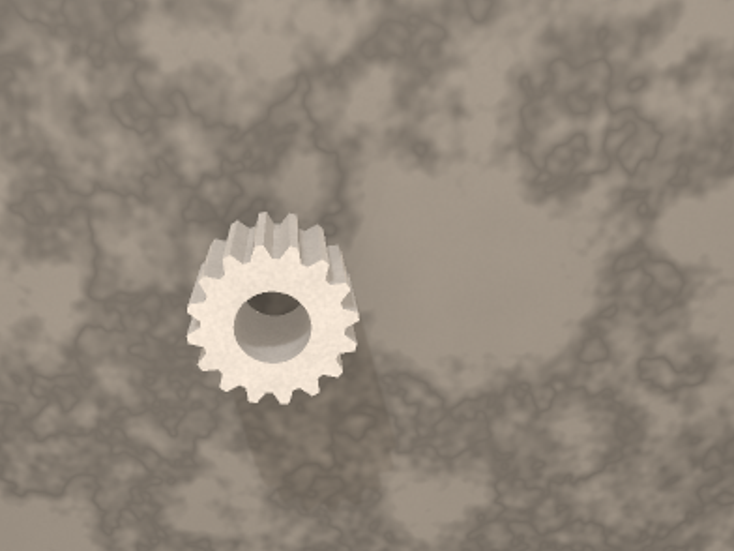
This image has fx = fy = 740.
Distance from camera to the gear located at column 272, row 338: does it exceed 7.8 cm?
Yes

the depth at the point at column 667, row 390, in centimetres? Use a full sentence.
Relative to the camera, the point at column 667, row 390 sits at a depth of 16.2 cm.

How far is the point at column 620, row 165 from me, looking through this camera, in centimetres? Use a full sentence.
From the lens, the point at column 620, row 165 is about 14.5 cm away.

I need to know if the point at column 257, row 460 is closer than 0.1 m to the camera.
No

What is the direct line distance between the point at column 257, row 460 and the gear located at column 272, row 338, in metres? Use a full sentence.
A string stretched from the point at column 257, row 460 to the gear located at column 272, row 338 would measure 0.036 m.

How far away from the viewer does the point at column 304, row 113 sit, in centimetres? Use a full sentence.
From the lens, the point at column 304, row 113 is about 13.5 cm away.

